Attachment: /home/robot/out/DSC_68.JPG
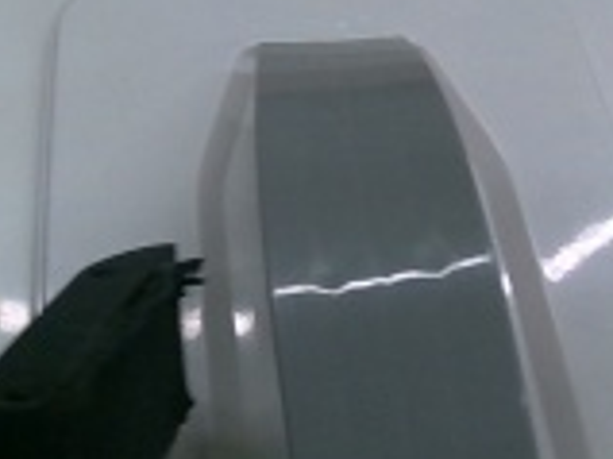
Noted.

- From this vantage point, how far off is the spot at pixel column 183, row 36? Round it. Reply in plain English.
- The spot at pixel column 183, row 36 sits 0.16 m from the camera.
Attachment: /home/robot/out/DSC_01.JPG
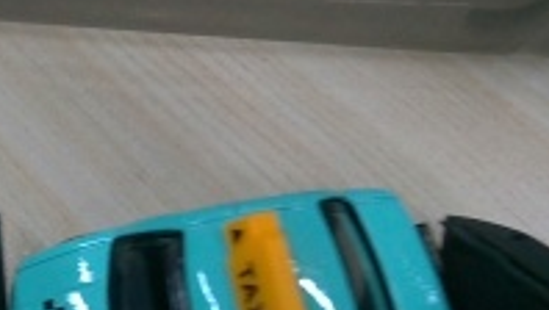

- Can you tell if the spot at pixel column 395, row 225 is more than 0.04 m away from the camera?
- yes
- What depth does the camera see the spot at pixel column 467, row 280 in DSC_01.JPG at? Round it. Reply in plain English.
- The scene depth at the spot at pixel column 467, row 280 in DSC_01.JPG is 0.08 m.
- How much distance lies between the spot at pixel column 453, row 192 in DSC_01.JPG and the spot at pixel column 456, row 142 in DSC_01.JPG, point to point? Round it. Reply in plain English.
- The spot at pixel column 453, row 192 in DSC_01.JPG and the spot at pixel column 456, row 142 in DSC_01.JPG sit about 0.01 m from each other.
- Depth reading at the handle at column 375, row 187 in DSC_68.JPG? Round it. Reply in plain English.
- The handle at column 375, row 187 in DSC_68.JPG is at a depth of 0.10 m.
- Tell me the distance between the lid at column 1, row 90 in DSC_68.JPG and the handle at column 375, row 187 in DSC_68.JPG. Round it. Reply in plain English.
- The direct distance between the lid at column 1, row 90 in DSC_68.JPG and the handle at column 375, row 187 in DSC_68.JPG works out to 0.09 m.
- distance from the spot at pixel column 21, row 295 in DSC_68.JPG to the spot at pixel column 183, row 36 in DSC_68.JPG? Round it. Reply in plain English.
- A straight line from the spot at pixel column 21, row 295 in DSC_68.JPG to the spot at pixel column 183, row 36 in DSC_68.JPG would be 0.06 m long.
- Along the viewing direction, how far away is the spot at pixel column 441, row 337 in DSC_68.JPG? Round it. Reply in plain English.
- The depth of the spot at pixel column 441, row 337 in DSC_68.JPG is 0.09 m.
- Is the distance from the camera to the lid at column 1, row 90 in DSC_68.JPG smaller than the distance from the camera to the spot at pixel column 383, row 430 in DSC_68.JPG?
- no
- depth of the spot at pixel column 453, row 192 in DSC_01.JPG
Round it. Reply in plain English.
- The image puts the spot at pixel column 453, row 192 in DSC_01.JPG at a depth of 0.12 m.
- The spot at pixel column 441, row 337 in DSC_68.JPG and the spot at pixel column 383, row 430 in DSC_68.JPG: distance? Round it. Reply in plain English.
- The direct distance between the spot at pixel column 441, row 337 in DSC_68.JPG and the spot at pixel column 383, row 430 in DSC_68.JPG works out to 0.01 m.
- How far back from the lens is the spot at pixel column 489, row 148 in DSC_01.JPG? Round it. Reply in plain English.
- The spot at pixel column 489, row 148 in DSC_01.JPG lies at roughly 0.13 m from the camera.
